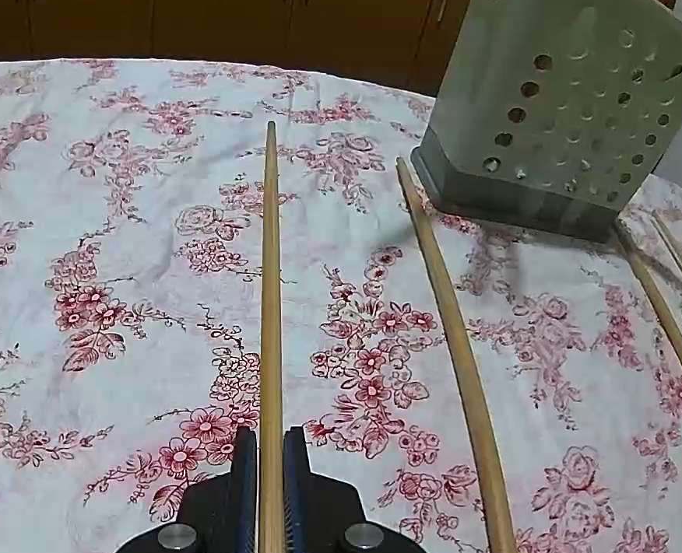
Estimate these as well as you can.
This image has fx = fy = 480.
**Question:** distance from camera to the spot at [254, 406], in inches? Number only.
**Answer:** 5.4

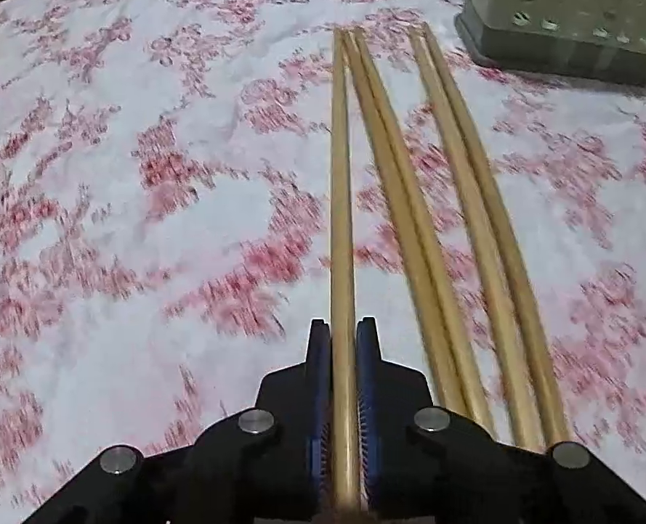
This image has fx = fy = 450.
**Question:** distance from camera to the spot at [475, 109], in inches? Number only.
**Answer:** 7.7

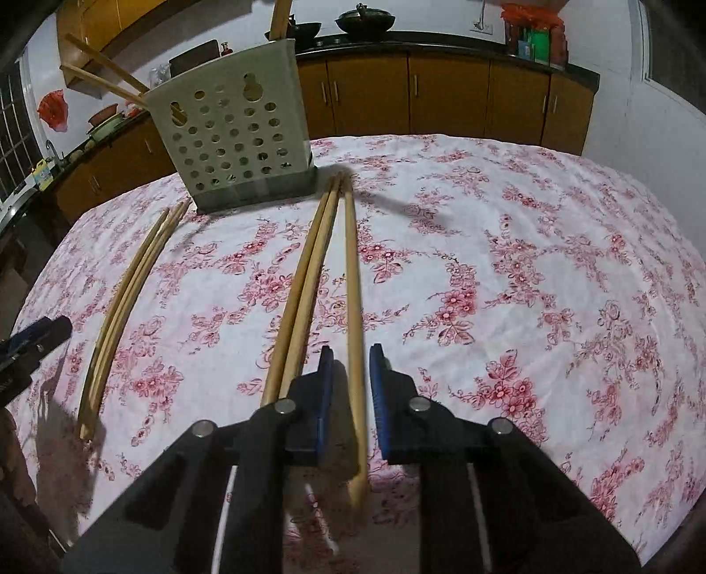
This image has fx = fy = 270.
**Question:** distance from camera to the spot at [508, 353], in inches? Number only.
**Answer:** 4.9

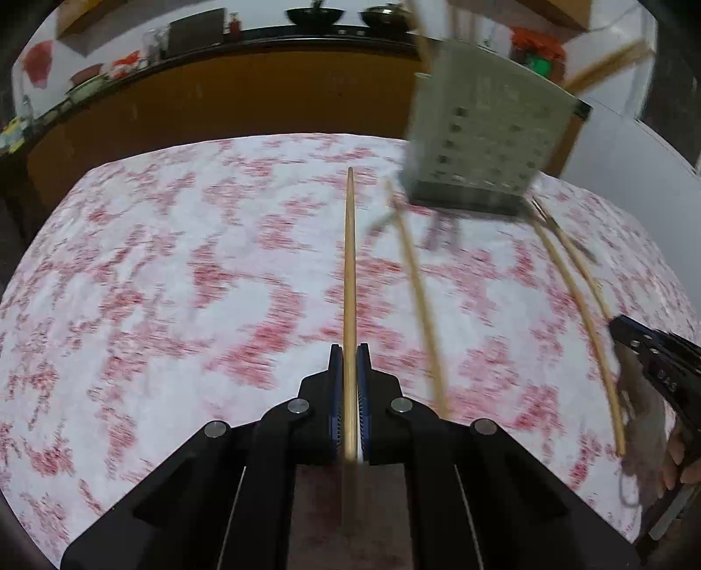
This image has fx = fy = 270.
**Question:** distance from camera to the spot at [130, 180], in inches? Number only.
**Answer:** 9.0

